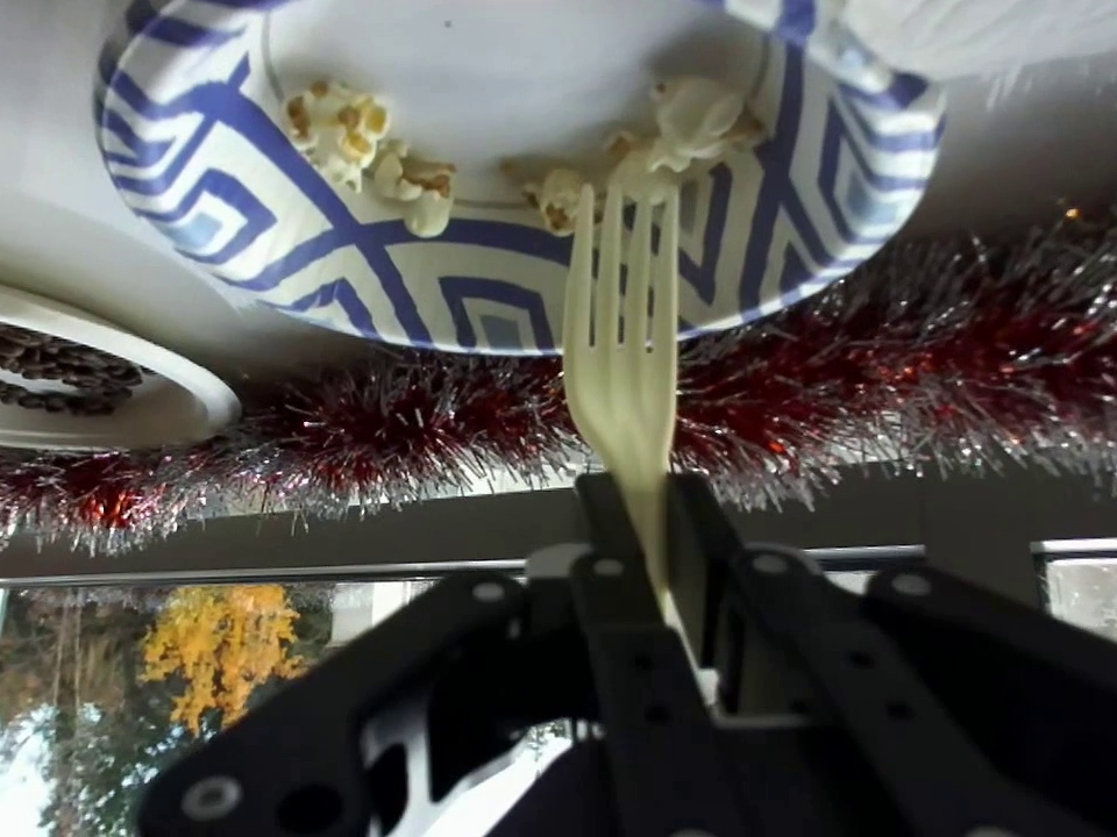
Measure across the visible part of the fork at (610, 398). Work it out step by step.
Real size ≈ 2.2 cm
Edges: (567, 398), (675, 400)
Size in the image = √((675 − 567)² + (400 − 398)²) = 108 px
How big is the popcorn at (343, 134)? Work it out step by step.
Real size ≈ 2.0 cm
Edges: (285, 106), (377, 151)
Size in the image = √((377 − 285)² + (151 − 106)²) = 102 px
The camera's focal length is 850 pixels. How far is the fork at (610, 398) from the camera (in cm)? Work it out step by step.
Depth = focal length × real size / size in the image = 850 × 2.2 / 108 = 17.3 cm
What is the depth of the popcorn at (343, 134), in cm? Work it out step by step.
Depth = focal length × real size / size in the image = 850 × 2.0 / 102 = 16.7 cm
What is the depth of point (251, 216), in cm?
17.4
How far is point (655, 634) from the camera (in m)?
0.10
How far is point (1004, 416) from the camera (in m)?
0.24
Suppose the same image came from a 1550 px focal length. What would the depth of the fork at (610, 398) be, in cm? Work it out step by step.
Depth = focal length × real size / size in the image = 1550 × 2.2 / 108 = 31.6 cm
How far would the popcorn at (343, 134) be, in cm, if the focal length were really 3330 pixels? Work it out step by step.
Depth = focal length × real size / size in the image = 3330 × 2.0 / 102 = 65.3 cm
